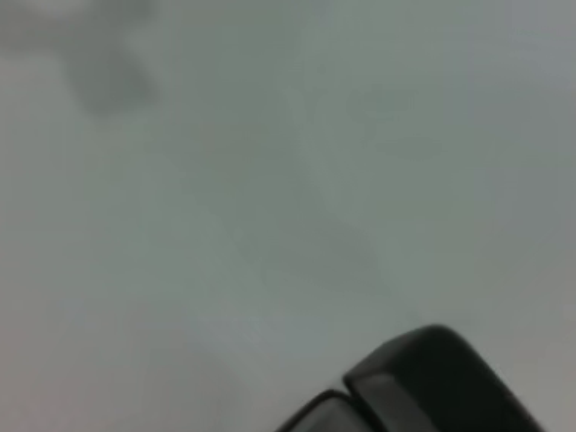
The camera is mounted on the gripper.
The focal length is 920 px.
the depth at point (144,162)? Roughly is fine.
approx. 0.26 m
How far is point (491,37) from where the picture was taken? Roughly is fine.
approx. 0.35 m
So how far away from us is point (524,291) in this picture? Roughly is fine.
approx. 0.30 m
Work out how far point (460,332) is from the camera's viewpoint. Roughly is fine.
approx. 0.28 m
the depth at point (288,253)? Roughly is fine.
approx. 0.26 m
